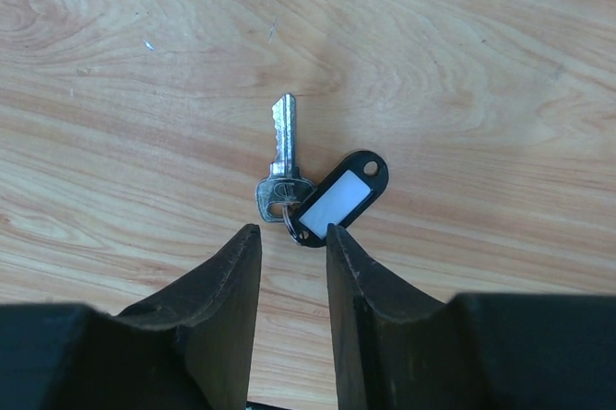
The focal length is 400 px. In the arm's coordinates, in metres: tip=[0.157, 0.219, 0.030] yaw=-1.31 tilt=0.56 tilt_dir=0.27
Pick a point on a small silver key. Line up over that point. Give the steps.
Small silver key: at (285, 188)
Spot straight below the gripper: (280, 217)
Error right in the picture ≈ 0.002 m
Error up in the picture ≈ 0.013 m
Picture right, in the arm's axes = (cos(yaw), sin(yaw)) = (cos(-1.31), sin(-1.31)) = (0.258, -0.966)
Picture up, in the arm's axes = (-sin(yaw), cos(yaw)) = (0.966, 0.258)
Move = error right × picture right + error up × picture up = 0.002 × (0.258, -0.966) + 0.013 × (0.966, 0.258) = (0.013, 0.001) m
Goal = tip + move = (0.157, 0.219) + (0.013, 0.001) = (0.170, 0.220) m
Length of the move = √(0.013² + 0.001²) = 0.013 m
Lined up before moving (within 0.02 m)? 0.013 < 0.02, so yes
